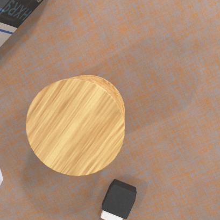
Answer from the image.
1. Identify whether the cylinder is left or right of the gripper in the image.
left
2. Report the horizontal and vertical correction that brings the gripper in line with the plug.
0.1 in left, then 3.3 in down
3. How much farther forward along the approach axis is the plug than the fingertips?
2.0 in
